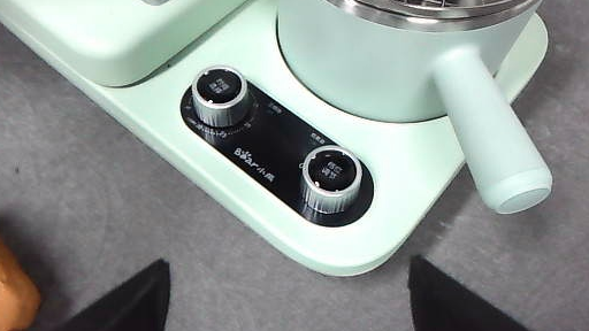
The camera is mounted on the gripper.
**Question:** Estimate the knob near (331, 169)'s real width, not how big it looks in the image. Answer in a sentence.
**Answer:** I'd estimate 3.2 centimeters.

